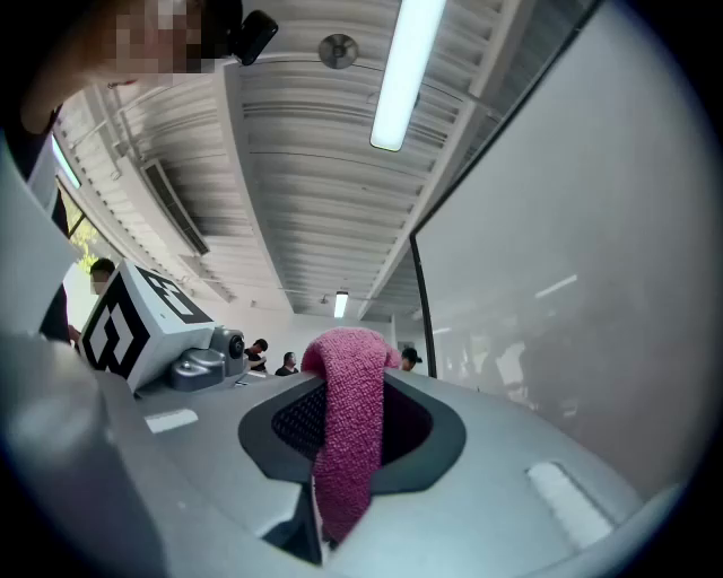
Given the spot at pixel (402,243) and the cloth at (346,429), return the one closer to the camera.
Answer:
The cloth at (346,429).
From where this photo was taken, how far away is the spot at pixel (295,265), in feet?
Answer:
9.3 ft.
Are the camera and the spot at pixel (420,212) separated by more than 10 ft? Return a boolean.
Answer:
False
